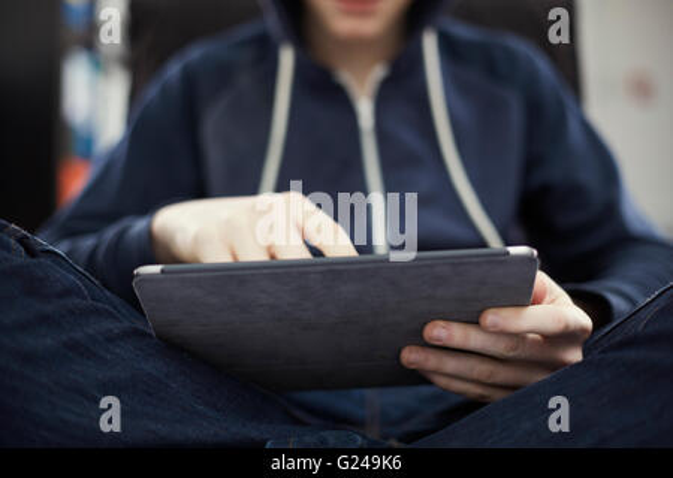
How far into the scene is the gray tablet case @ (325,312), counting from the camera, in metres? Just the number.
0.569

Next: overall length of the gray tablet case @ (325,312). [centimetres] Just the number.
22.8

